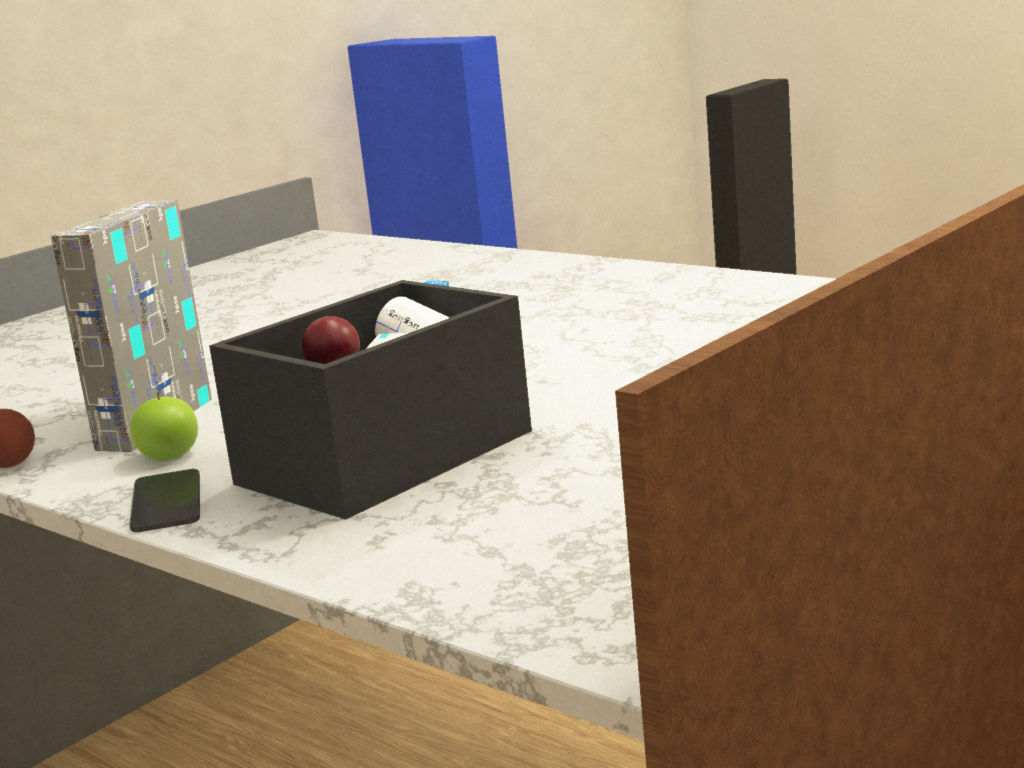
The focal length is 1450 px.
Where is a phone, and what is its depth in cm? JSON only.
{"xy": [165, 500], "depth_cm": 164.2}
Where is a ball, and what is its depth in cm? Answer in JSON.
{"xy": [329, 340], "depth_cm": 165.1}
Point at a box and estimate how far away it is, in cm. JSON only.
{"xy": [131, 316], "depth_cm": 183.1}
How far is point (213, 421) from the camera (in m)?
1.919
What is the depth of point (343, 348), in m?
1.655
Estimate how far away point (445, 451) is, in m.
1.655
